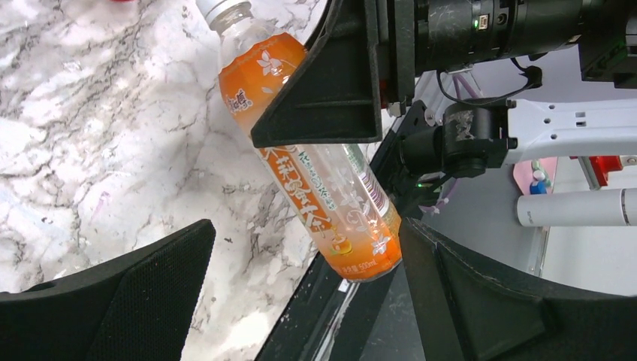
finger-to-plastic bottle gap (centimetres) ... 7.3
